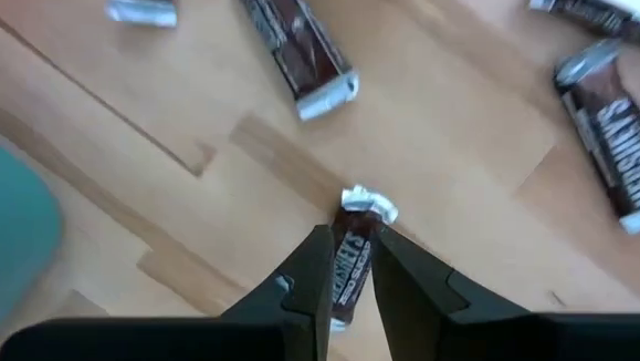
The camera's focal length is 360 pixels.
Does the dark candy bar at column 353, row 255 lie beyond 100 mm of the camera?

yes

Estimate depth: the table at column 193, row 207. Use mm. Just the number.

183

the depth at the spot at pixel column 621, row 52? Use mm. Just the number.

166

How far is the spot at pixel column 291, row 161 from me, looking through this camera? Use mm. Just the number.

179

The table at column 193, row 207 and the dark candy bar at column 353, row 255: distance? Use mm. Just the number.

84

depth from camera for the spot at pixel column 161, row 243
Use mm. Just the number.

185

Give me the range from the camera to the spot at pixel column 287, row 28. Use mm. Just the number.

164

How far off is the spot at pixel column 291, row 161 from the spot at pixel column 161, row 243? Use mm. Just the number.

79

